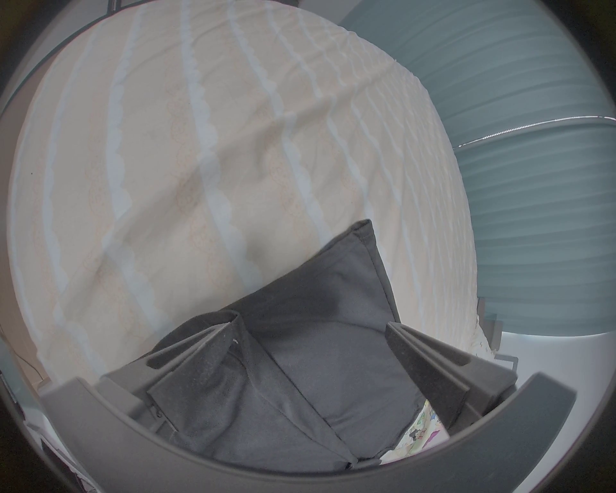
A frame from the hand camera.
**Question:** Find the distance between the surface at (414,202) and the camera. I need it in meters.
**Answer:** 0.267 meters

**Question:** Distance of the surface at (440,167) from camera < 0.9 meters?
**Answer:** Yes

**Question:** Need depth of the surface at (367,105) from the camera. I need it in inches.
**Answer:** 8.8 inches

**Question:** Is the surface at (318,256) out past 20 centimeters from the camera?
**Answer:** No

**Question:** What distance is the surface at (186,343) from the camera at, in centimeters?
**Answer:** 6.1 centimeters

